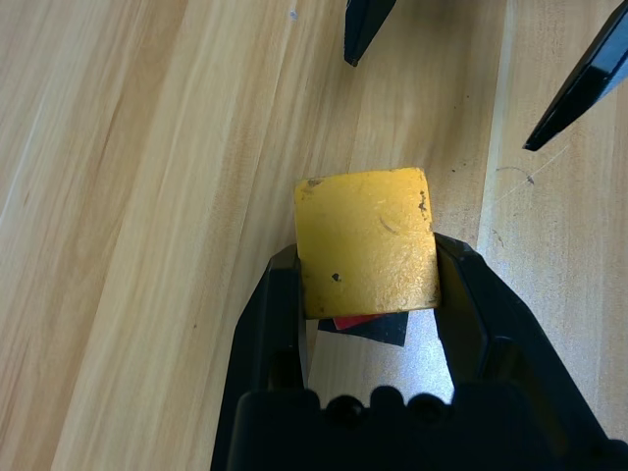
Can you tell how far the surface at (93, 278) is from the camera?
Answer:
about 23.9 cm
Please tell me the depth of the surface at (310, 251) as seen from the camera.
Answer:
about 11.3 cm
Depth of the surface at (237, 23) minus depth of the surface at (451, 200)?
Answer:
about 3.4 cm
Has the surface at (330, 42) got more than 10 cm of space between it and the camera? True or false?
Answer:
true
Depth estimate for the surface at (412, 154), please.
Answer:
about 23.3 cm
Say the depth of the surface at (516, 196).
Answer:
about 22.1 cm
